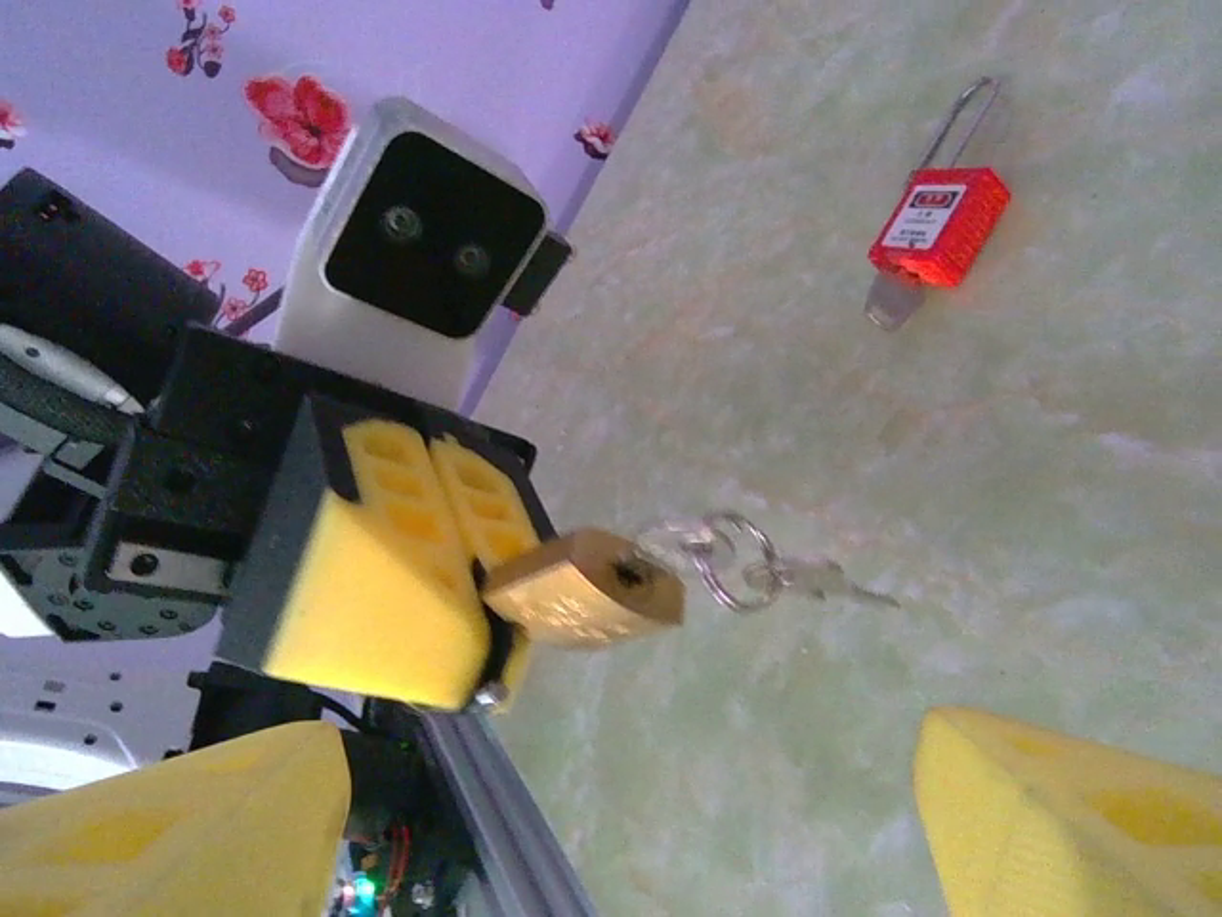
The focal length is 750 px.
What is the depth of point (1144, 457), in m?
0.23
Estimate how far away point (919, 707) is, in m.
0.25
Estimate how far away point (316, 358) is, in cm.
17.9
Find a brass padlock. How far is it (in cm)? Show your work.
Pixel: (583, 591)
Edge pixels: (567, 535), (598, 645)
Size in the image = sqrt((598 - 567)^2 + (645 - 535)^2) = 114 px
Physical size: about 1.8 cm
Distance = focal length * physical size / size in the image = 750 * 1.8 / 114 = 11.8 cm
